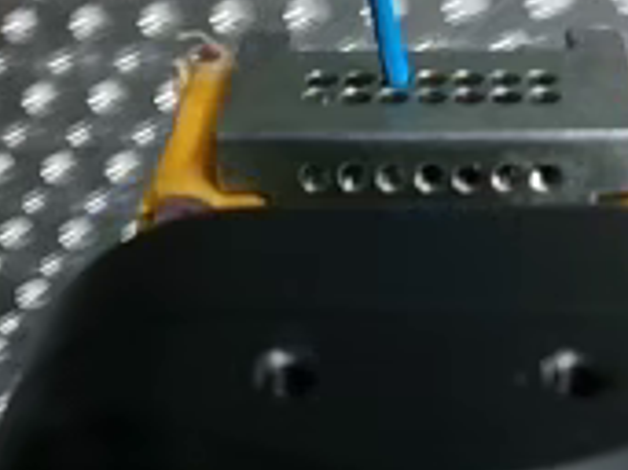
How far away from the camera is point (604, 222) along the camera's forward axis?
0.302 ft

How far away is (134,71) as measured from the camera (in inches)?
11.92

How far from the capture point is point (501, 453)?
0.238ft

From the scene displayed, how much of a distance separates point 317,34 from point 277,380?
20.8 centimetres

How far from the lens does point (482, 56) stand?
13.3cm

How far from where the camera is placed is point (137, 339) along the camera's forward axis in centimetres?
8.6

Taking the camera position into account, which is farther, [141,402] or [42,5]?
[42,5]

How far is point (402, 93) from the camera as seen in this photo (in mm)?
128

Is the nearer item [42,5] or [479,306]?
[479,306]

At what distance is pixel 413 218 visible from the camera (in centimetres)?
9.5

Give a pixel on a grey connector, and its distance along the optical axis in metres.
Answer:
(424, 97), 0.128 metres

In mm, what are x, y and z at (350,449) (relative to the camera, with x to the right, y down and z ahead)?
(2, 14, 74)

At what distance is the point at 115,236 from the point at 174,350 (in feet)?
0.820

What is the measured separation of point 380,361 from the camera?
81mm

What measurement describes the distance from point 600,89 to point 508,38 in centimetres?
14.6

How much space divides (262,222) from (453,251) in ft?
0.056

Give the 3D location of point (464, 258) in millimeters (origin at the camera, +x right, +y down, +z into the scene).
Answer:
(12, 2, 90)

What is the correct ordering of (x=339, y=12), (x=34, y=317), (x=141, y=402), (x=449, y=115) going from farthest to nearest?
(x=34, y=317)
(x=339, y=12)
(x=449, y=115)
(x=141, y=402)
